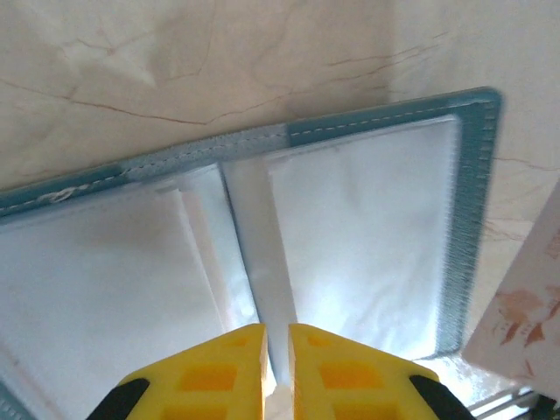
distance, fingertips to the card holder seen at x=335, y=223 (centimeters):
4
